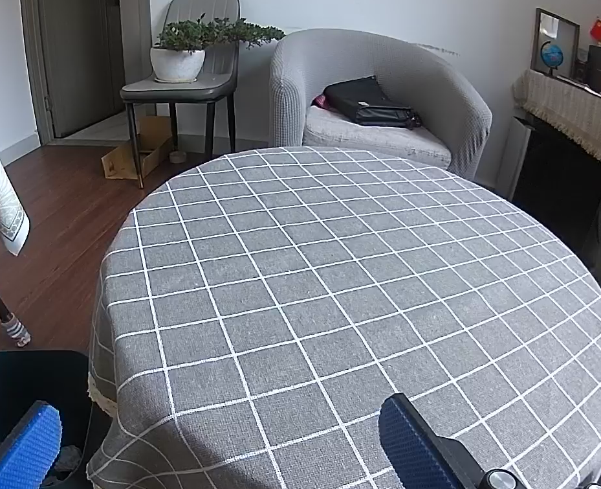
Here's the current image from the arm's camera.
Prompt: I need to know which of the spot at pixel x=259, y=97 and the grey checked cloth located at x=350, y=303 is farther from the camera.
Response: The spot at pixel x=259, y=97.

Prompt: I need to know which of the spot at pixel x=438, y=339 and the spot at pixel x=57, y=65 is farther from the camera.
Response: The spot at pixel x=57, y=65.

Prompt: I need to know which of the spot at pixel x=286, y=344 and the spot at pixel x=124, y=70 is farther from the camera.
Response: The spot at pixel x=124, y=70.

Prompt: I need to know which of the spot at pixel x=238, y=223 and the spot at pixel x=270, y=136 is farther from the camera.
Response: The spot at pixel x=270, y=136.

